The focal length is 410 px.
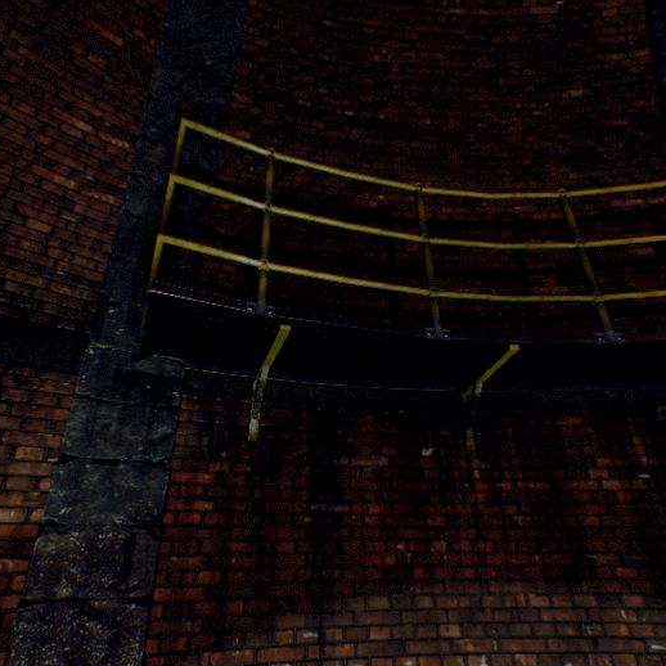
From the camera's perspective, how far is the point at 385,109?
461 centimetres

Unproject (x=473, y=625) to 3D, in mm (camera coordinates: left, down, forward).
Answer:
(-1028, 2156, 2987)

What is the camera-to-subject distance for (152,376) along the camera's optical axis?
9.61 feet

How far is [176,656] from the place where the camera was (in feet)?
8.05

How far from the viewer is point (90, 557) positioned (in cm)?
232

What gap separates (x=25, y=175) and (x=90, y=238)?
2.08 feet

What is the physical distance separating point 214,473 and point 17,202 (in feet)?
8.26

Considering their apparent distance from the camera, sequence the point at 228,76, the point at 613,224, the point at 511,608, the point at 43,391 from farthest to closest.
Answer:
the point at 613,224 → the point at 228,76 → the point at 511,608 → the point at 43,391

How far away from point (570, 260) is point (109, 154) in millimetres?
4488

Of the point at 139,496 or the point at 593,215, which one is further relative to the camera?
the point at 593,215

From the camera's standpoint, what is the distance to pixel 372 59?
4.62 metres

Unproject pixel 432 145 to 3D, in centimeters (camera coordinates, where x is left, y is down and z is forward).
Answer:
(-108, -204, 465)

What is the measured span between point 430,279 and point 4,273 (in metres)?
3.00

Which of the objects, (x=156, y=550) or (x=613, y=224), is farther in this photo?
(x=613, y=224)

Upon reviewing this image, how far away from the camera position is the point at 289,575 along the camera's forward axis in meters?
2.88

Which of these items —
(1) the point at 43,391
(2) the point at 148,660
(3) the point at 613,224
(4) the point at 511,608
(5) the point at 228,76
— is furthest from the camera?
(3) the point at 613,224

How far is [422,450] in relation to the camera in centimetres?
354

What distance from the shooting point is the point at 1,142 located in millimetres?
3068

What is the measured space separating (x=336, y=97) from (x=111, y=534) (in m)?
4.49

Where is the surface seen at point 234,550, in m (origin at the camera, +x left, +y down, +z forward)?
(0.70, 1.55, 2.83)

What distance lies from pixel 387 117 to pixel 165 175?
2500mm

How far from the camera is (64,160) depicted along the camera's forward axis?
330 cm

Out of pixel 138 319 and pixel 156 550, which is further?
pixel 138 319
